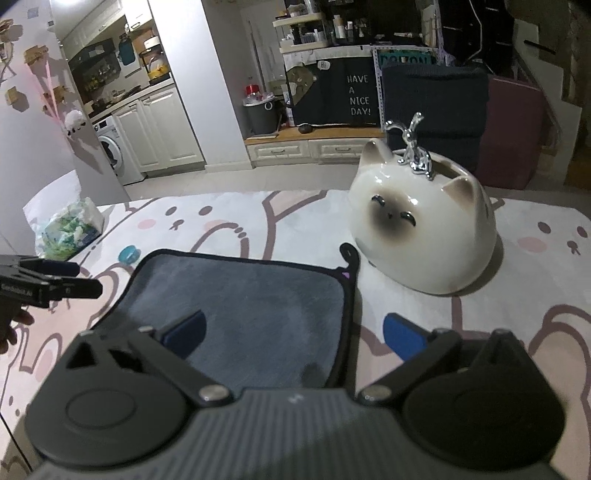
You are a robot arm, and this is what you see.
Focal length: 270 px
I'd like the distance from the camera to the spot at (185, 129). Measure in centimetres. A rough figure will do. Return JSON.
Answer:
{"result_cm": 203}
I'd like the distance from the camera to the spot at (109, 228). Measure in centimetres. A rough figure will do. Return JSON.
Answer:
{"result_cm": 49}
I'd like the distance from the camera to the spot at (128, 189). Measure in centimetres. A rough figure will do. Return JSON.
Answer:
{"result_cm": 250}
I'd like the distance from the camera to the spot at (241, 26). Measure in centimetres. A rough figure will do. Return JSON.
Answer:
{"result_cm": 161}
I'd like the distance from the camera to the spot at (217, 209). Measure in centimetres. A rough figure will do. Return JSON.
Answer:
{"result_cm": 43}
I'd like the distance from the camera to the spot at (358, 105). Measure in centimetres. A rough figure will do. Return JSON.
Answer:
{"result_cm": 163}
